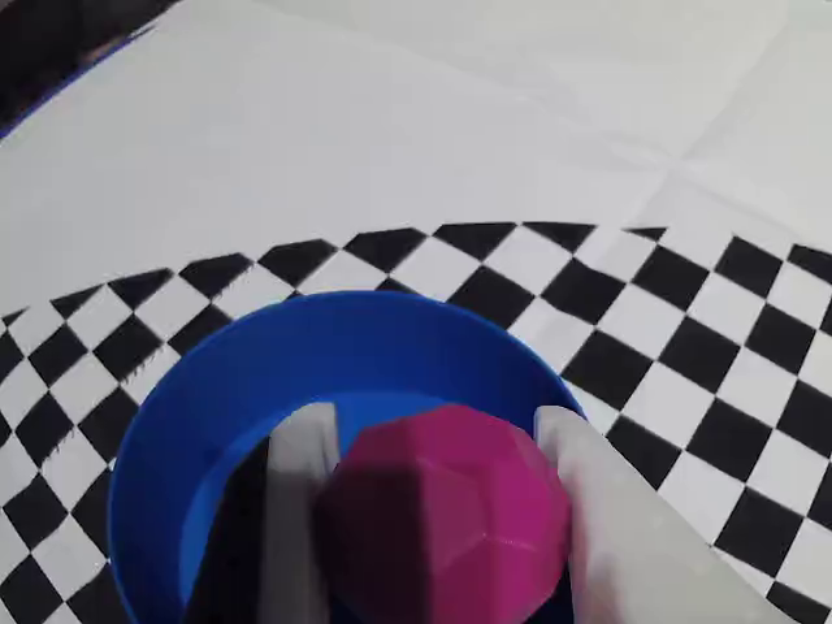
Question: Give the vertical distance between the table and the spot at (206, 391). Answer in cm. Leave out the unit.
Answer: 2.9

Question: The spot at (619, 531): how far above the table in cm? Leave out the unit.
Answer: 8.2

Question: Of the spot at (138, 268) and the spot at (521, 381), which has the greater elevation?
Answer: spot at (521, 381)

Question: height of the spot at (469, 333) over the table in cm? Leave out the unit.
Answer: 3.4

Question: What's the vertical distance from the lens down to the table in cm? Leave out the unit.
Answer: 16.3

